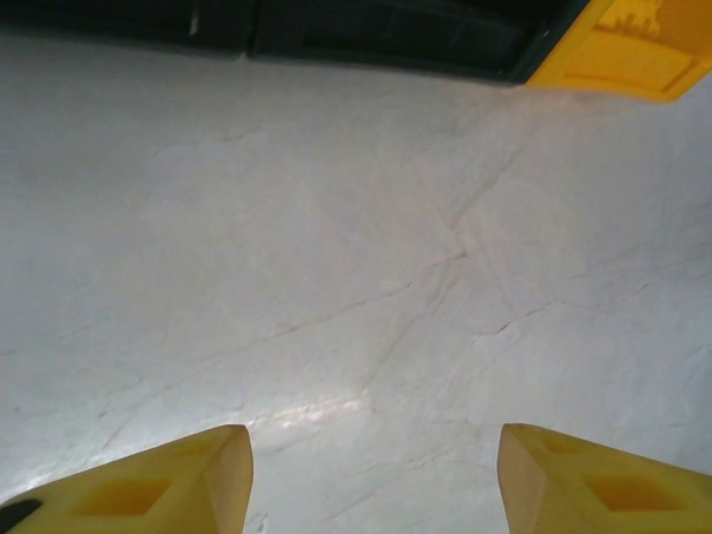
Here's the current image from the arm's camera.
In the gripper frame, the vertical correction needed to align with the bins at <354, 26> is 8cm up.
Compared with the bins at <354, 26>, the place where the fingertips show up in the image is lower.
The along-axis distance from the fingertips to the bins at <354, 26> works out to 10cm.
